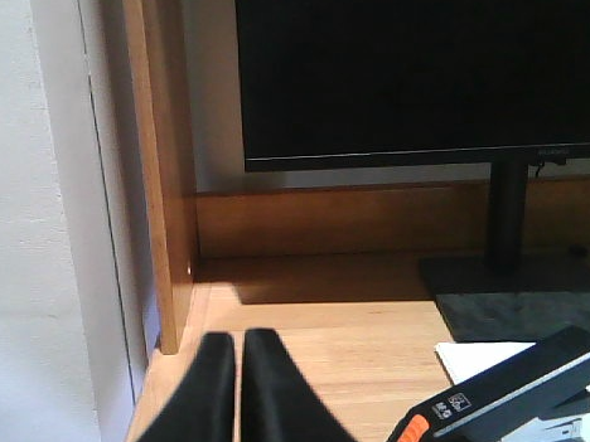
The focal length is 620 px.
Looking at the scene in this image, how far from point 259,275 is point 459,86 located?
0.307 meters

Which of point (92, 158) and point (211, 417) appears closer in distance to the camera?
point (211, 417)

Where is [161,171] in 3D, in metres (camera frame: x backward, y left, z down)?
(-0.512, 0.111, -0.041)

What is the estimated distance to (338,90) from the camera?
53.9 cm

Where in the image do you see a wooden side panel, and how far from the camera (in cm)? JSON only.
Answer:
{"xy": [161, 142], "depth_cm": 51.4}

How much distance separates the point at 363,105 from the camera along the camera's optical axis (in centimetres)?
54.3

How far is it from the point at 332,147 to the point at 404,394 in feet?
0.705

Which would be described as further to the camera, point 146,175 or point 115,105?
point 115,105

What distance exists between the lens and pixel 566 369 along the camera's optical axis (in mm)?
398

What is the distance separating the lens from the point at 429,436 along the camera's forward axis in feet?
1.277

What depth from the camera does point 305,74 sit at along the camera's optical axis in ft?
1.754

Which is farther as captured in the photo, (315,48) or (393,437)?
(315,48)

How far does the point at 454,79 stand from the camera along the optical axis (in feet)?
1.761

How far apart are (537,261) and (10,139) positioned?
54.9cm

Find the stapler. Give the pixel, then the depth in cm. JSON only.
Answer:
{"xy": [498, 414], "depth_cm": 39.6}

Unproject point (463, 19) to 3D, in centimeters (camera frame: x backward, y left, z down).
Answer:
(-52.3, -13.6, -16.4)

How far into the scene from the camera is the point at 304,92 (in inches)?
21.23

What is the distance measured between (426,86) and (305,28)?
0.113m

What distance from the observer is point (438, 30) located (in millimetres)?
525
